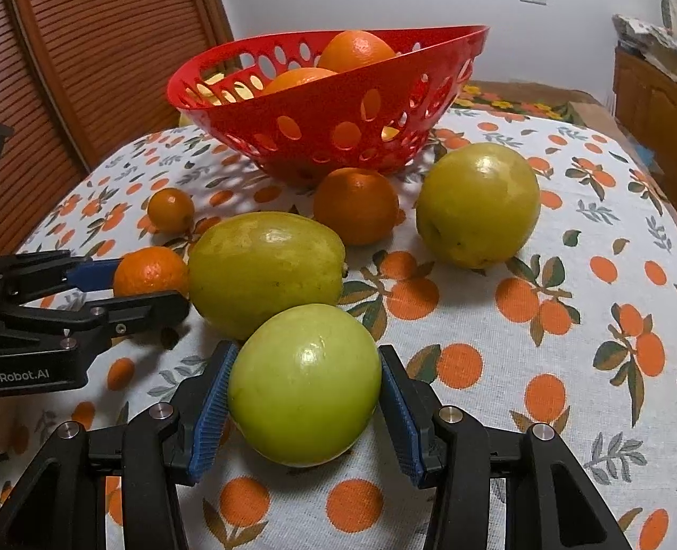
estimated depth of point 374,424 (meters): 0.121
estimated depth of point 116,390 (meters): 0.140
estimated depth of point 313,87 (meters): 0.126
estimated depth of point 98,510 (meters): 0.048
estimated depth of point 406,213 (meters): 0.202
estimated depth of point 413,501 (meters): 0.097
